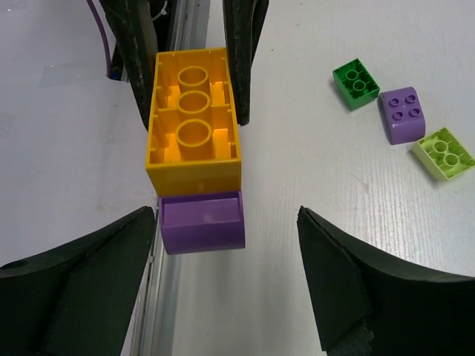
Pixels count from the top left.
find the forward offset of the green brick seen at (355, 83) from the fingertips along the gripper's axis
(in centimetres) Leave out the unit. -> 21.0
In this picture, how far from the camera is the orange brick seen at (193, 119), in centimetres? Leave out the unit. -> 11.0
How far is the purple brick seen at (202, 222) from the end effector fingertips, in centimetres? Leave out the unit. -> 4.3
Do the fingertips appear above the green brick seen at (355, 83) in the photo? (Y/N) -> N
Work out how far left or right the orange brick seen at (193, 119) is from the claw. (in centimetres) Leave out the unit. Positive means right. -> -1.1
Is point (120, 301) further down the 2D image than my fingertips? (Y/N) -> Y
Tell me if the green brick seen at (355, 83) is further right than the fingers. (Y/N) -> Y
